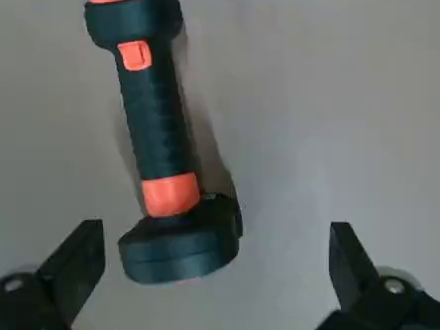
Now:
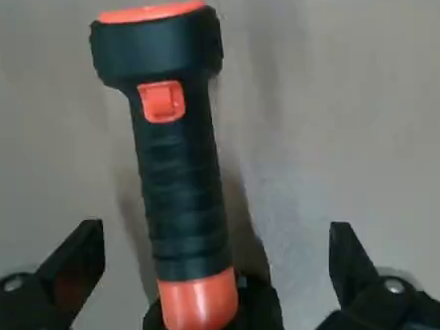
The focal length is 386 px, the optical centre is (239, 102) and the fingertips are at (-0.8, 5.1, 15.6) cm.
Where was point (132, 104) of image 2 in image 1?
[116, 57]
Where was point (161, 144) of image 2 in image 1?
[136, 85]
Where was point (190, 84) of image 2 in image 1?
[154, 43]
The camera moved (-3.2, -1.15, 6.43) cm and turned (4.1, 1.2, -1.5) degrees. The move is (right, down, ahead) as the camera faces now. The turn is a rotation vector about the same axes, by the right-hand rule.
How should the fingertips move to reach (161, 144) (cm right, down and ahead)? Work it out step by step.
Same point in image 1: (136, 85)
Lens distortion: small
Without the rotation = (136, 85) rotated by (-4.1, -1.2, 1.5) degrees = (128, 110)
Parallax in y = 110 - 144 = -34 px
Pixels from centre = 110 - 102 = 8 px
Depth = (focal length · move down - pixels from centre · move ahead) / parallax = (386 · (-1.15) - 8 · 6.43) / (-34) = (-443.9 - 51.44) / (-34) = -495.34 / (-34) = 14.6 cm
Right of the camera = (x - centre x) · depth / focal length = (161 - 239) · 14.6 / 386 = -3.0 cm
Down from the camera = (y - centre y) · depth / focal length = (144 - 102) · 14.6 / 386 = 1.6 cm
From the fingertips = (right, down, depth) - fingertips = (-3.0, 1.6, 14.6) - (-0.8, 5.1, 15.6) = (-2.2, -3.5, -1.0) cm
Would the fingertips close on that exact spot? no
